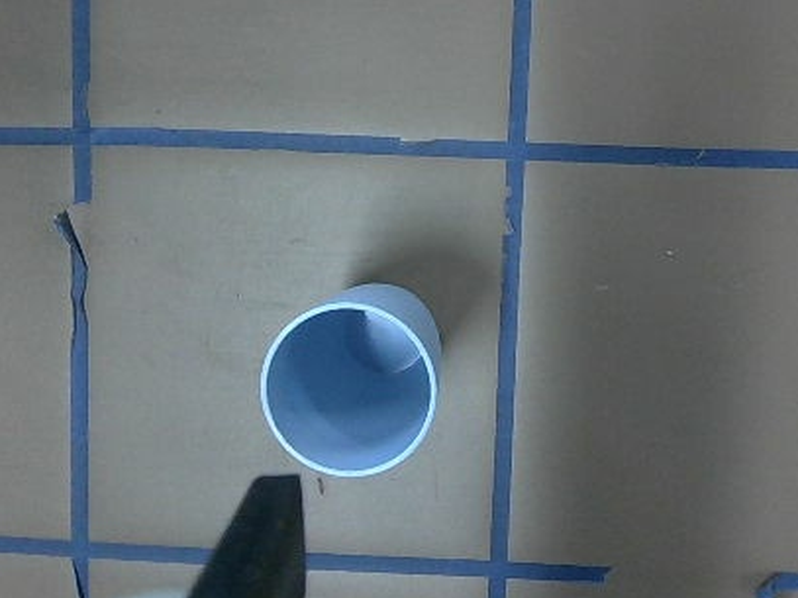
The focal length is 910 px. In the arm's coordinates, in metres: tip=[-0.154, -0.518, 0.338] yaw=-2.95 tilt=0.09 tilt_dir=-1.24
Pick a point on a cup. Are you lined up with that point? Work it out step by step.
Cup: at (348, 385)
Spot straight below the gripper: (539, 258)
Error right in the picture ≈ -0.104 m
Error up in the picture ≈ -0.063 m
Picture right, in the arm's axes = (cos(yaw), sin(yaw)) = (cos(-2.95), sin(-2.95)) = (-0.982, -0.190)
Picture up, in the arm's axes = (-sin(yaw), cos(yaw)) = (0.190, -0.982)
Move = error right × picture right + error up × picture up = -0.104 × (-0.982, -0.190) + (-0.063) × (0.190, -0.982) = (0.090, 0.082) m
New position = tip + move = (-0.154, -0.518) + (0.090, 0.082) = (-0.064, -0.436) m
Distance to move = √(0.090² + 0.082²) = 0.122 m
Lined up (within 0.02 m)? 0.122 ≥ 0.02, so no
